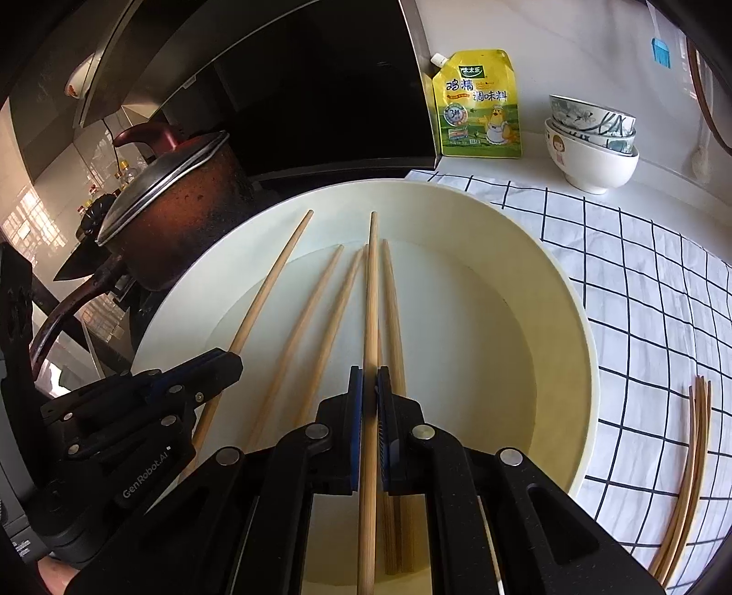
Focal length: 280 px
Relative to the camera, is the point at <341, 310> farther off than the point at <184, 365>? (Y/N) Y.
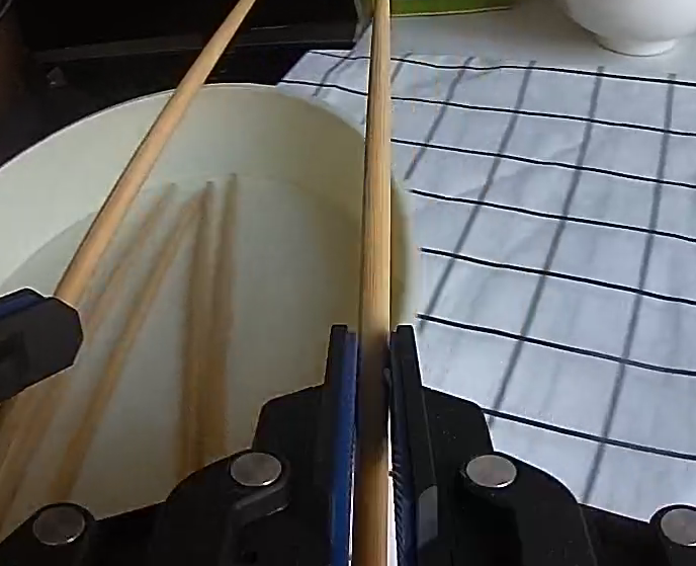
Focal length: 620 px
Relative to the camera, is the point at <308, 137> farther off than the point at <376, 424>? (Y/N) Y.
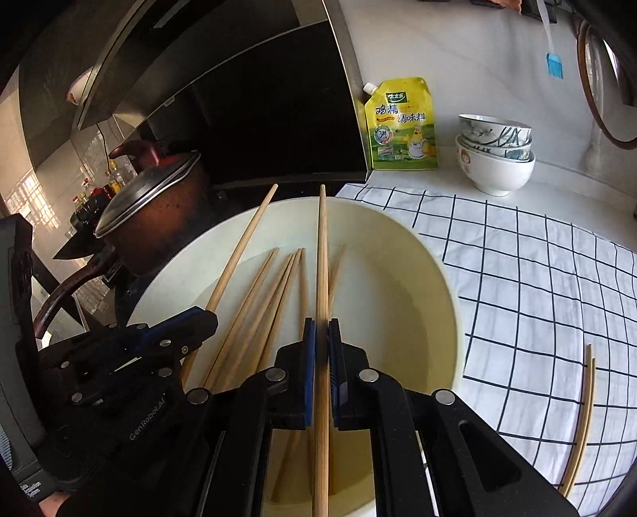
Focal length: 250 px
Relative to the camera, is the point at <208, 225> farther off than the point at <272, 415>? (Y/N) Y.
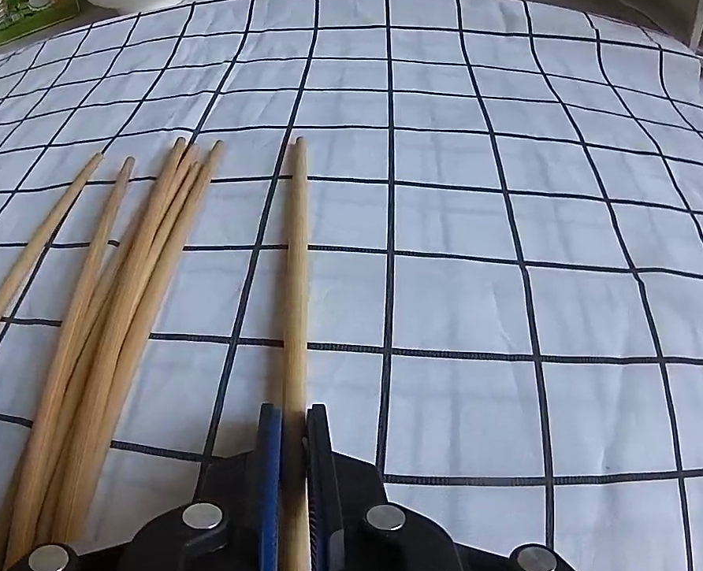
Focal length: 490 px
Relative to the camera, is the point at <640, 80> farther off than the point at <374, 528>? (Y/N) Y.
